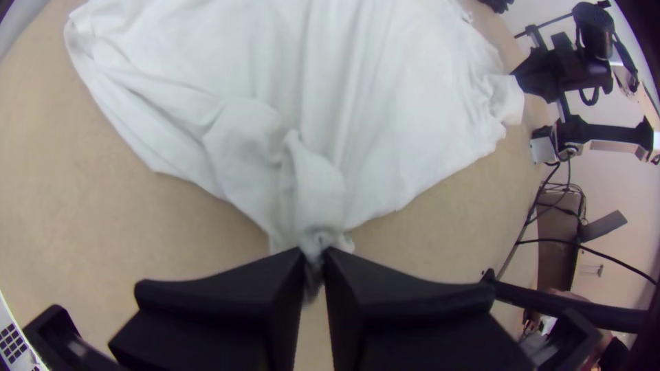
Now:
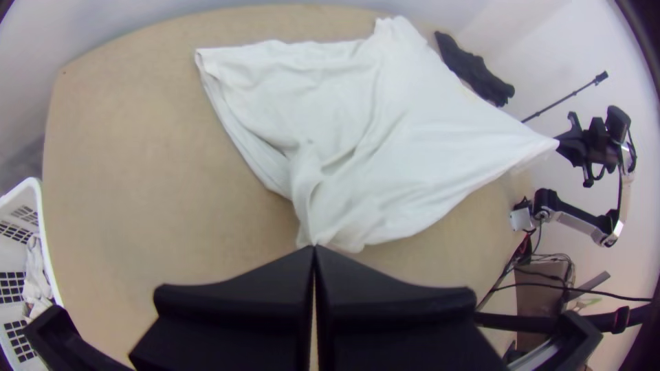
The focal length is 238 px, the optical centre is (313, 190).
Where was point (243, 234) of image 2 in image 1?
[136, 253]
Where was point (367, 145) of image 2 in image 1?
[315, 55]
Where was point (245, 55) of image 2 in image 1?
out of view
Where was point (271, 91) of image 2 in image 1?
[153, 18]
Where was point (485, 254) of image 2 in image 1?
[508, 200]
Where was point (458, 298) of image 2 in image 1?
on the gripper
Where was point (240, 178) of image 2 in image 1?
[114, 166]
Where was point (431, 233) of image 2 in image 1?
[441, 184]
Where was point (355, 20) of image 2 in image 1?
out of view
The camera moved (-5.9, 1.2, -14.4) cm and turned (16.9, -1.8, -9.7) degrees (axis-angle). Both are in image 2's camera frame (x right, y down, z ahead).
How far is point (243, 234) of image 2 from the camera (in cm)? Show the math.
Match in image 1: (136, 253)
Lens distortion: too large to triangulate
Estimated depth ≈ 27.3 cm
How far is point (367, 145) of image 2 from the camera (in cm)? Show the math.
Match in image 1: (315, 55)
Lens distortion: too large to triangulate
Estimated depth ≈ 34.3 cm
